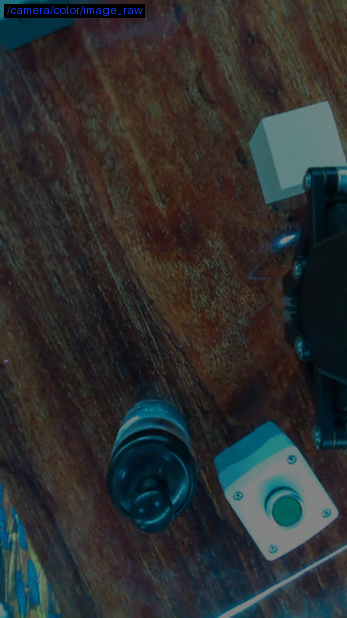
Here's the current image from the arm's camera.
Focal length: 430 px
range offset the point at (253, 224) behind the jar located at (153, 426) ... 87 mm
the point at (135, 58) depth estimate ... 410 mm
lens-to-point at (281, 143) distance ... 361 mm
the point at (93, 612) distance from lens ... 414 mm
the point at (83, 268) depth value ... 410 mm
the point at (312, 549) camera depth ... 431 mm
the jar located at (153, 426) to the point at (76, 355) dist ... 119 mm
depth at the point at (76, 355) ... 411 mm
